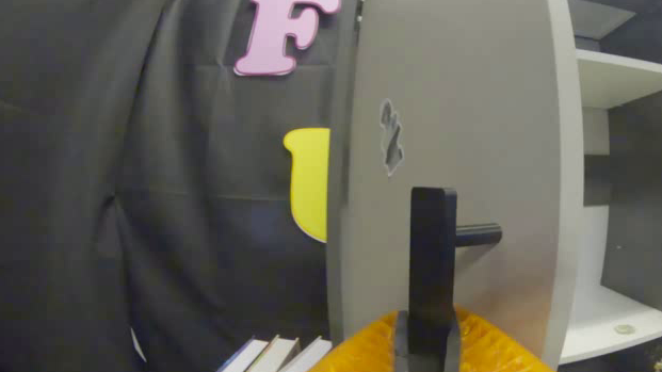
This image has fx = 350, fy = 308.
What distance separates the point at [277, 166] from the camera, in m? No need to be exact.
0.34 meters.
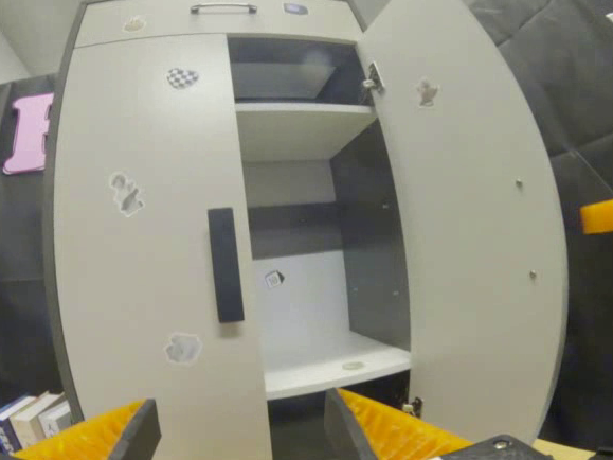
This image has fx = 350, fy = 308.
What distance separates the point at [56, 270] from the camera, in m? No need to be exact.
0.36 meters.
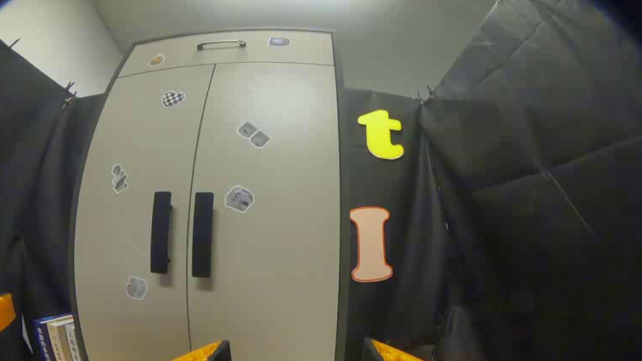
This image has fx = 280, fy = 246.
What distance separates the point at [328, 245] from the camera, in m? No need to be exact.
0.42 meters.
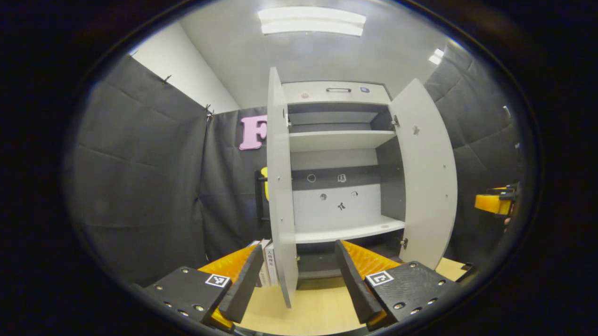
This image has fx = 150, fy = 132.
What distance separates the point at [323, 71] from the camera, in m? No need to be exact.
0.79 meters.
